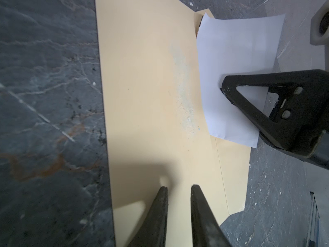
How far to go forward till I'm level with the letter near x=234, y=64? No need to be exact.

10 centimetres

Operator question: is the letter near x=234, y=64 to the gripper's left in this view? Reply YES or NO.

NO

Report the letter near x=234, y=64's offset above or below the gripper's aim line in the gripper's frame. No need to be exact.

7 centimetres up

